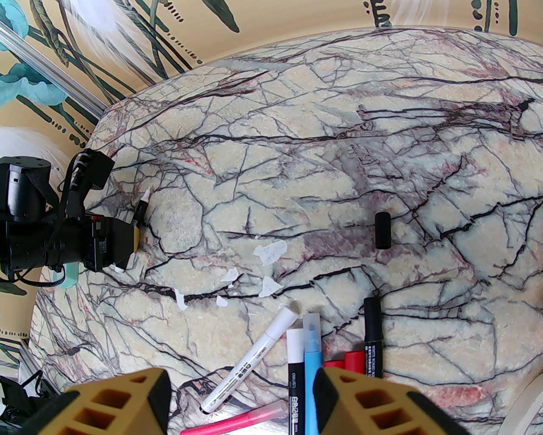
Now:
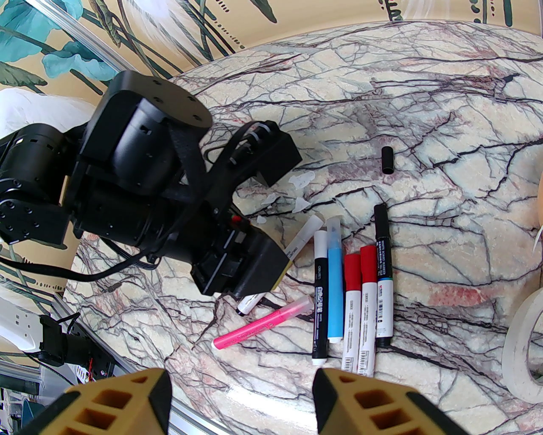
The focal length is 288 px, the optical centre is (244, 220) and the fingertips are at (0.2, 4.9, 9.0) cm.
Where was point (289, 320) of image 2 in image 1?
[261, 423]
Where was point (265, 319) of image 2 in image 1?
[233, 421]
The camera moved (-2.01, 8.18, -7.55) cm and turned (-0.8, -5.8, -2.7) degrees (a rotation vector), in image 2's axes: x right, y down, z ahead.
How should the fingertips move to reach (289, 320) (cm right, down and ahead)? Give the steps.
Match in image 1: (261, 423)
Lens distortion: too large to triangulate
Depth ≈ 29.6 cm
Right of the camera ≈ 4.9 cm
Down from the camera ≈ 10.9 cm
From the fingertips = (right, down, depth) - fingertips = (4.9, 10.9, 29.6) - (0.2, 4.9, 9.0) = (4.7, 6.0, 20.6) cm
Would the fingertips close on that exact spot? no
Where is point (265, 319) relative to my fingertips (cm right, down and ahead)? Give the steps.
Match in image 1: (233, 421)
Lens distortion: too large to triangulate
Depth ≈ 29.9 cm
Right of the camera ≈ 2.2 cm
Down from the camera ≈ 10.8 cm
From the fingertips = (right, down, depth) - fingertips = (2.2, 10.8, 29.9) - (0.2, 4.9, 9.0) = (2.0, 5.9, 20.9) cm
Would the fingertips close on that exact spot? no
